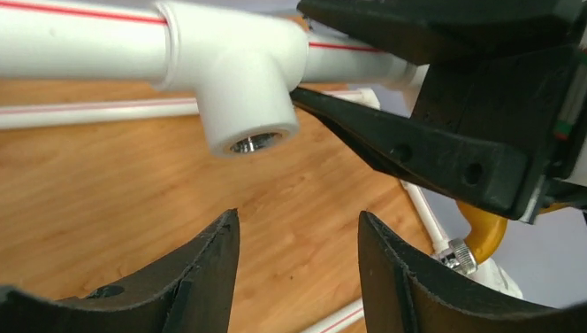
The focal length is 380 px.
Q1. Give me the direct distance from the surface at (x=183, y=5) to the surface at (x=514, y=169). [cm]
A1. ~12.8 cm

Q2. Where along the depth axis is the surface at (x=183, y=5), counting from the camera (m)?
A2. ~0.139 m

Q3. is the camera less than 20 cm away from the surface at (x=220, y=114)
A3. yes

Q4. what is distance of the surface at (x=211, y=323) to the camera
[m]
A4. ~0.097 m

